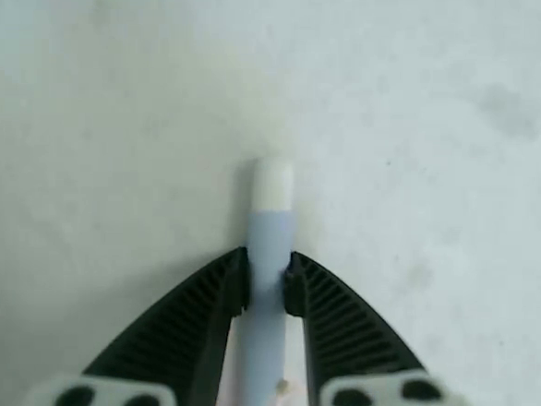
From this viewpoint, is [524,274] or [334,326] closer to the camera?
[334,326]

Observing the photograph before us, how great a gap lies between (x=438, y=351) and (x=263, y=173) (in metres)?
0.087

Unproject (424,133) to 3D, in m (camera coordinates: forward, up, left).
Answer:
(0.135, 0.023, -0.050)

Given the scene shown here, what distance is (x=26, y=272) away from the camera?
0.135 meters

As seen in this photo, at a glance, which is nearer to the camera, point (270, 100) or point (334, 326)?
point (334, 326)

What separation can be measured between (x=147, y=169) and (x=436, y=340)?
0.373 ft

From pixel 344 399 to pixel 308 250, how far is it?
0.220 feet

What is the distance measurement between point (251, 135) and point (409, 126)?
5.2 centimetres

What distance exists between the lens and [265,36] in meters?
0.129

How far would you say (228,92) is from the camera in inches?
5.16

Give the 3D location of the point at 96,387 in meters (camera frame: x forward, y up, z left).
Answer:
(0.077, -0.033, 0.031)

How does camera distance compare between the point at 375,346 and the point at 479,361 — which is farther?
the point at 479,361

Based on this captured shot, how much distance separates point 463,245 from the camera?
14.1 cm

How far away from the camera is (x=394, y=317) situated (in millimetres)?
143

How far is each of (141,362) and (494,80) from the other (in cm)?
13.2

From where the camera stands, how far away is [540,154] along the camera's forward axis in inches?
5.43

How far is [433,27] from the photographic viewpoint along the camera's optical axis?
0.131 metres

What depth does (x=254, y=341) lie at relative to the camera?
13.2 cm

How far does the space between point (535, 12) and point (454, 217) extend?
0.071 meters

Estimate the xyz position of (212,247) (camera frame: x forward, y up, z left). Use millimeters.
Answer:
(137, -15, 19)

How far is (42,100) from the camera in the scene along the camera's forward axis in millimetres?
129
